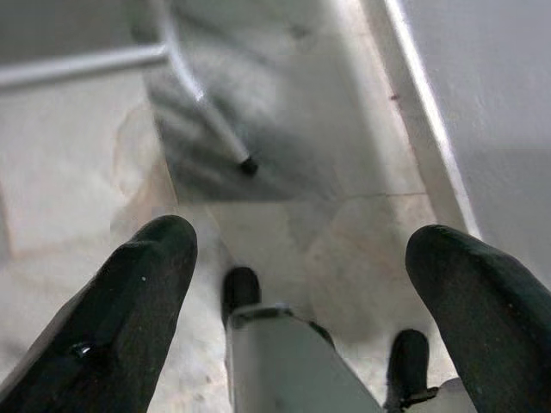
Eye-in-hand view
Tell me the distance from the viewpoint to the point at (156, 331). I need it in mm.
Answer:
73 mm.
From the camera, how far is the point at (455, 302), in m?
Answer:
Looks like 0.081 m.
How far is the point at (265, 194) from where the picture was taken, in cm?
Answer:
It's 66.6 cm away.
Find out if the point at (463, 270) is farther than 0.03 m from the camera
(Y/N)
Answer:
Y
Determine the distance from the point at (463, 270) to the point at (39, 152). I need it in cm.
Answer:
Around 74.6 cm, point to point.
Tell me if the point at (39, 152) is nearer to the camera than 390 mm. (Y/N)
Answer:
N
